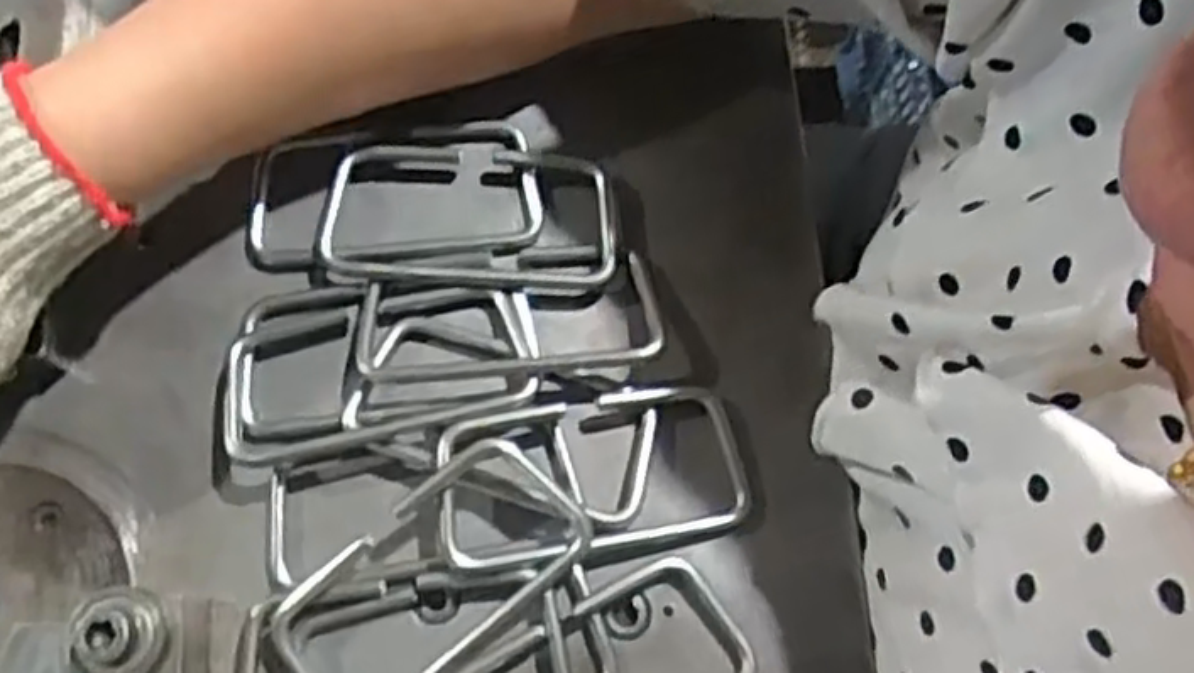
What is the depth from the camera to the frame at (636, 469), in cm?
37.0
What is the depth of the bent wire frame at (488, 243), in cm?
39.4
